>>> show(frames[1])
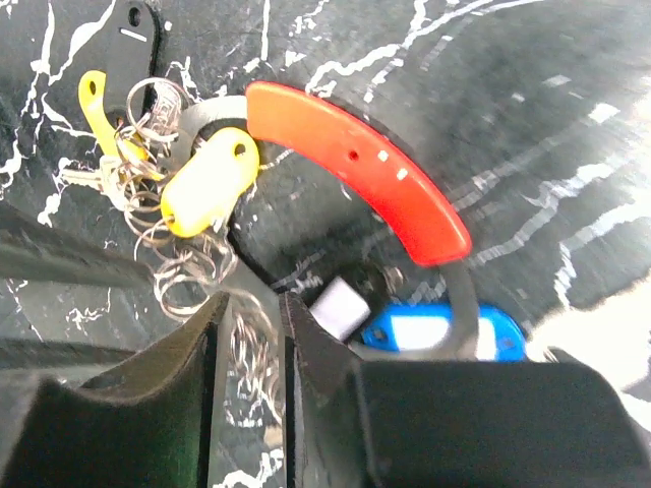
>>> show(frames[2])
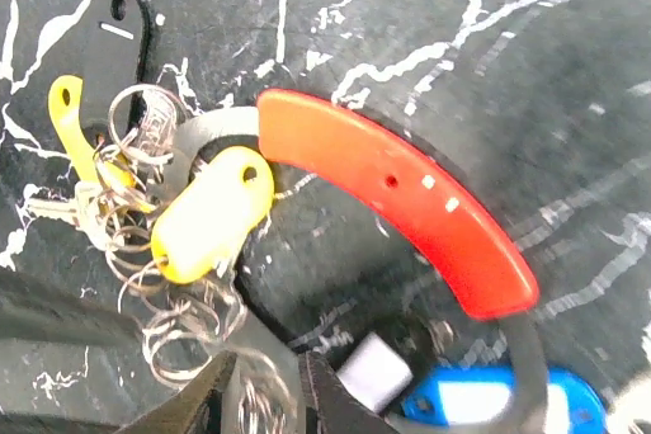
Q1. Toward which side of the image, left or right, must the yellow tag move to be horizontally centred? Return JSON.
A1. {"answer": "right"}

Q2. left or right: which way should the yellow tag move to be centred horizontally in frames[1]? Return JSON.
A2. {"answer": "right"}

